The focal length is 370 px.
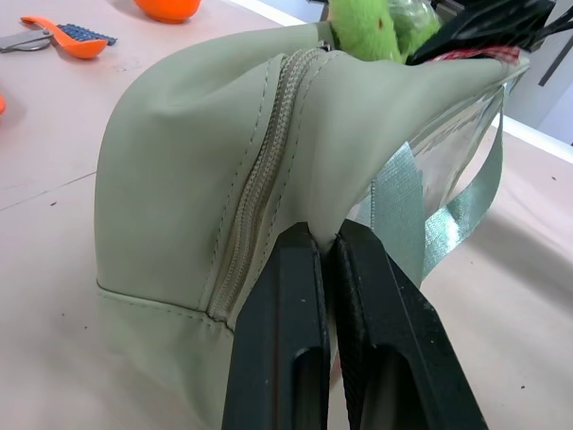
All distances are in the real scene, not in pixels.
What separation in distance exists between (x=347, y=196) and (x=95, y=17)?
0.541 m

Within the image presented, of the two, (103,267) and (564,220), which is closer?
(103,267)

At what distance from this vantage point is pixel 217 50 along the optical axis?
0.112 meters

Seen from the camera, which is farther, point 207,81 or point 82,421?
point 82,421

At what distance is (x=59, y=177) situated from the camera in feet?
0.839

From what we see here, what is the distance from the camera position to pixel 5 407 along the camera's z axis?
0.151 m

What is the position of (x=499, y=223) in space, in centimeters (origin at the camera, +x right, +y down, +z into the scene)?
(21.0, 0.8, 36.4)

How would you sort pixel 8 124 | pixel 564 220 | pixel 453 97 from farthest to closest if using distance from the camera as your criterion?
1. pixel 564 220
2. pixel 8 124
3. pixel 453 97

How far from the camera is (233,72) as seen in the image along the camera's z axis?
0.111m

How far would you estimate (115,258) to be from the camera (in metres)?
0.122

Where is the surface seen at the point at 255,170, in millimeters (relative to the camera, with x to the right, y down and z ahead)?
(-9, -13, 106)

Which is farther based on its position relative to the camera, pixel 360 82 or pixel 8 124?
pixel 8 124

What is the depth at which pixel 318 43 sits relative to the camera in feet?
0.431

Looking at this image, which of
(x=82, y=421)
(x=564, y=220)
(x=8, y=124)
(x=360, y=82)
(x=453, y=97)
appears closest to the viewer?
(x=360, y=82)

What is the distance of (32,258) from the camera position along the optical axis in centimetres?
20.4

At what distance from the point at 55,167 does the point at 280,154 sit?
0.744 feet

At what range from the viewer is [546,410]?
0.216 meters

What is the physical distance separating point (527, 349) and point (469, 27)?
0.212 metres

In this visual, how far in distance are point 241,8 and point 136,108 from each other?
0.728 meters

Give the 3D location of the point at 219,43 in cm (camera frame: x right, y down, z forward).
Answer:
(-2.0, -5.3, 11.4)

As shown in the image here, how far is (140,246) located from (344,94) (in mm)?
77

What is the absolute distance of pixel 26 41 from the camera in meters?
0.372

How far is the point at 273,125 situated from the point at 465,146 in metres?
0.138
